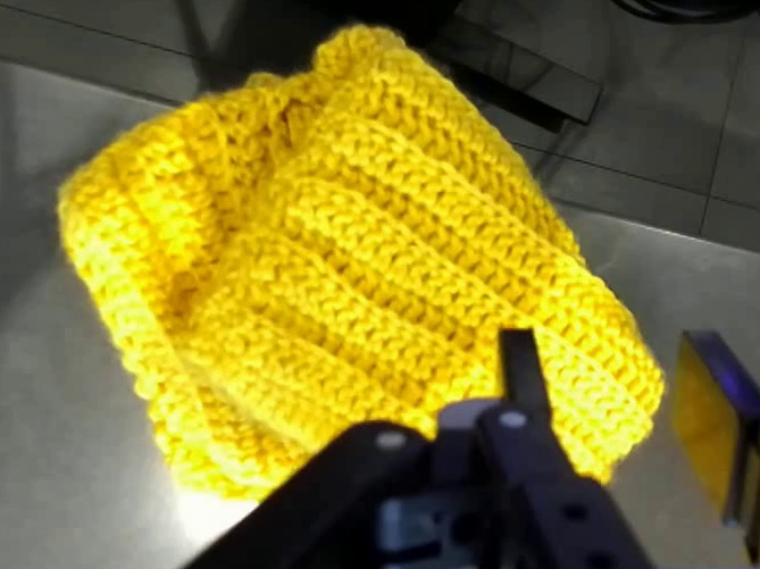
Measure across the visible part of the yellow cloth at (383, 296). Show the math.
Physical size: about 15.5 cm
Edges: (149, 408), (555, 214)
Apparent size = sqrt((555 - 149)^2 + (408 - 214)^2) = 450 px
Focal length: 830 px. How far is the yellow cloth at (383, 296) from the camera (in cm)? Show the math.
Distance = focal length * physical size / apparent size = 830 * 15.5 / 450 = 28.6 cm
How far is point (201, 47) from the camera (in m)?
1.144
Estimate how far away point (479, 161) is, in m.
0.286
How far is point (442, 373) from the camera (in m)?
0.282
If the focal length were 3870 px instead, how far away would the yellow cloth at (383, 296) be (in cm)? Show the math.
Distance = focal length * physical size / apparent size = 3870 * 15.5 / 450 = 133.3 cm
